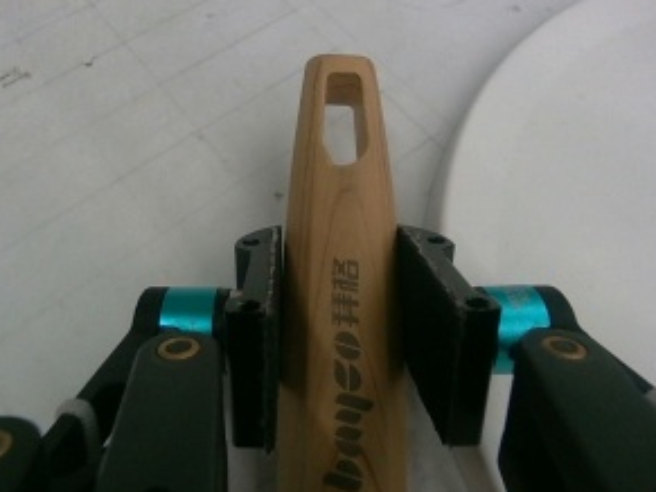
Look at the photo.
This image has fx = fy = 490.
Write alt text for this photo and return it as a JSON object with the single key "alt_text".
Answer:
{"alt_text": "A black robot gripper with its jaws either side of a wooden handle, above a pale surface with faint grid lines, next to a round-edged white object."}
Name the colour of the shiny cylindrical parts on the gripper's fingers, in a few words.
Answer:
Teal blue
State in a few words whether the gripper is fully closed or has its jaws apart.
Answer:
Jaws apart, around an object
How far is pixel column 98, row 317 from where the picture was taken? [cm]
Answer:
10.7 cm
